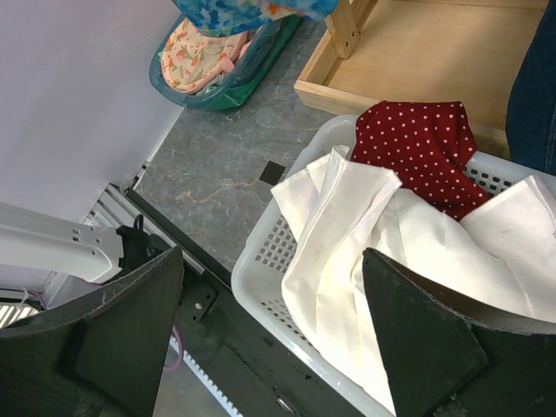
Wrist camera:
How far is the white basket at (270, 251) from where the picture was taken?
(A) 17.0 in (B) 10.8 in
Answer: (A) 17.0 in
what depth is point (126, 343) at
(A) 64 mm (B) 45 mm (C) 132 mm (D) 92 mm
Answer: (D) 92 mm
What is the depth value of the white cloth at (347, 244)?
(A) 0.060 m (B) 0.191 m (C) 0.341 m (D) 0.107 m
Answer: (C) 0.341 m
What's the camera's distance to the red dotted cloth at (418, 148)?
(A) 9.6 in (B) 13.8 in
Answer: (B) 13.8 in
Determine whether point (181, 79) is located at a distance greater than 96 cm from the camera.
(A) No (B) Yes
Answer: (A) No
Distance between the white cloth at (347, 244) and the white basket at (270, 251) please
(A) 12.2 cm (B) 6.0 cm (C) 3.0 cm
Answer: (A) 12.2 cm
